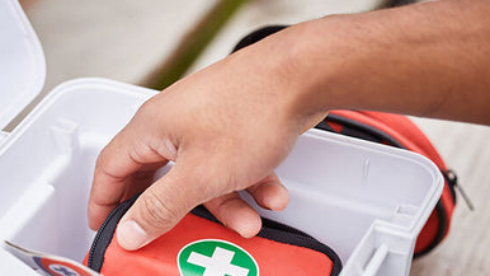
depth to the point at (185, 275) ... 20 in
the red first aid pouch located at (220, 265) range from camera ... 20 in
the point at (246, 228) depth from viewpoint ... 20 in
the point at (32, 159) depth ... 21 in
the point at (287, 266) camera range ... 20 in
